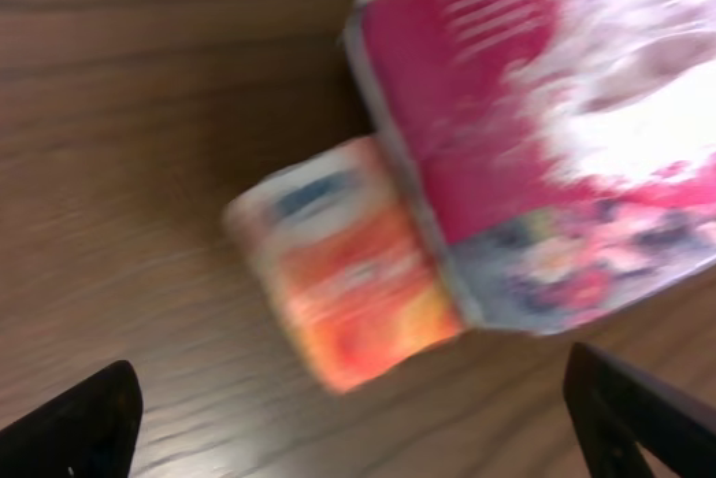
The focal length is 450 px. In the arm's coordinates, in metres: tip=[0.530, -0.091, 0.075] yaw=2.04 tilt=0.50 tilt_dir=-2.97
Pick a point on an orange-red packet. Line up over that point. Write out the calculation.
Orange-red packet: pixel (322, 225)
Going straight down, the gripper lands at: (318, 348)
Gap right in the picture ≈ 0.000 m
Gap up in the picture ≈ 0.038 m
Picture right, in the arm's axes = (cos(yaw), sin(yaw)) = (cos(2.04), sin(2.04)) = (-0.452, 0.892)
Picture up, in the arm's axes = (-sin(yaw), cos(yaw)) = (-0.892, -0.452)
Move = gap right · picture right + gap up · picture up = 0.000 · (-0.452, 0.892) + 0.038 · (-0.892, -0.452) = (-0.034, -0.017) m
Target = tip + move = (0.530, -0.091) + (-0.034, -0.017) = (0.496, -0.108) m
Length of the move = √((-0.034)² + (-0.017)²) = 0.038 m
Lined up before moving (within 0.02 m)? 0.038 ≥ 0.02, so no
